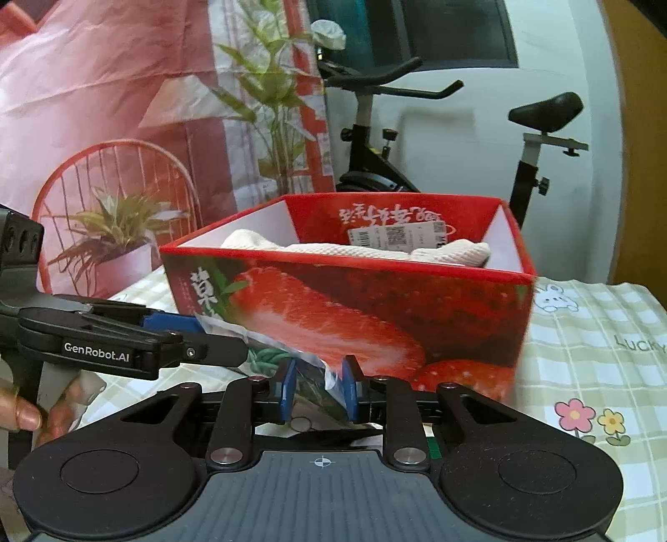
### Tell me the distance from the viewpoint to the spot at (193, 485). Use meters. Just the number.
0.046

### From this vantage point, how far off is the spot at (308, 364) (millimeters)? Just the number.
139

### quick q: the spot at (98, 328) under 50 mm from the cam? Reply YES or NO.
NO

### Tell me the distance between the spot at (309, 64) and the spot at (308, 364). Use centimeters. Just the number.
104.7

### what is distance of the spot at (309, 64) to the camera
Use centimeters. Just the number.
83.0

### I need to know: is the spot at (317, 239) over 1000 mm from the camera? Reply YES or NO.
NO

